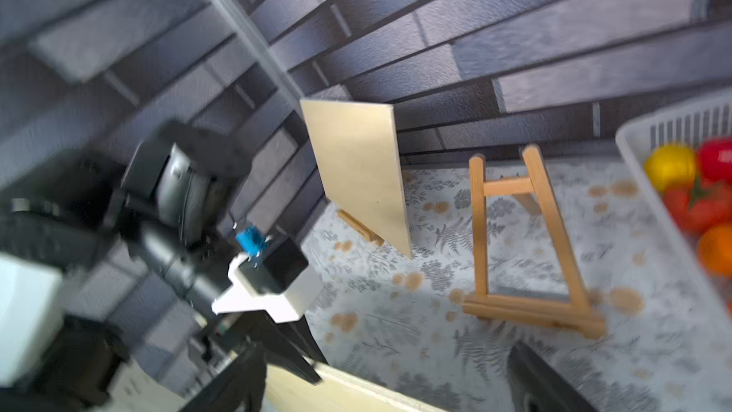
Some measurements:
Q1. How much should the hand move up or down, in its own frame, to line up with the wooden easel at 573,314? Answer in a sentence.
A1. The up/down move of the end effector in its own frame that lines it up with the wooden easel at 573,314 is 21.5 cm down.

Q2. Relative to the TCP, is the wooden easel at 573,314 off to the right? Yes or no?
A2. yes

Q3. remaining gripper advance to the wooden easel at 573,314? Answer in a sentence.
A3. The remaining forward travel before the fingers are even with the wooden easel at 573,314 is 21.5 cm.

